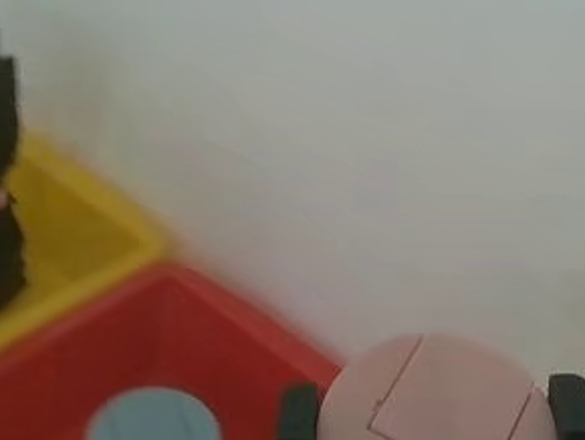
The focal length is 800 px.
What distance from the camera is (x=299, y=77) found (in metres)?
0.346

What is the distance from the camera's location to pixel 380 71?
31.8cm

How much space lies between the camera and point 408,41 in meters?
0.304

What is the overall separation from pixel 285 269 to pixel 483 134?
0.134 metres

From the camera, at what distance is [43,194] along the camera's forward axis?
438 millimetres

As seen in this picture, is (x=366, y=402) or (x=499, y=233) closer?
(x=366, y=402)

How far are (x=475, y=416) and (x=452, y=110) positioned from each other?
0.173m

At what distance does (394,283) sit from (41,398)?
0.163 m

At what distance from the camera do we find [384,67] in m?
0.317

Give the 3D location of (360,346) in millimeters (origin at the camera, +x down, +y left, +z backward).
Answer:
(60, -33, -376)

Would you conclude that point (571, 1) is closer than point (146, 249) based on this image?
Yes

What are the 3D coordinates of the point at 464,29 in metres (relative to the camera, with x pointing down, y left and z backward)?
(-0.070, -0.063, -0.285)

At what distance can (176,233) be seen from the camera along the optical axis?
43.5 centimetres

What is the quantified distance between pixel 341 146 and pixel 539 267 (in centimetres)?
10.1

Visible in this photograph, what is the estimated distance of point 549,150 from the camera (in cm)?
27.8

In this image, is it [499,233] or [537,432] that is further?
[499,233]

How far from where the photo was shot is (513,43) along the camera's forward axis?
0.895ft

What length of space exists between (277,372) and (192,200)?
0.105 meters

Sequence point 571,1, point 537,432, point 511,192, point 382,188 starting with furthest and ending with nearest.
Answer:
point 382,188
point 511,192
point 571,1
point 537,432

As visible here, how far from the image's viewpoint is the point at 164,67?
39.6cm

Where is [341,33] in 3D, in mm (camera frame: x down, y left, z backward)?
(-76, -21, -324)

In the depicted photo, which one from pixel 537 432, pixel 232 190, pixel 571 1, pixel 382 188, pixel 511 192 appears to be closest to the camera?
pixel 537 432

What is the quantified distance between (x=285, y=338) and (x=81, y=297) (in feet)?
0.305
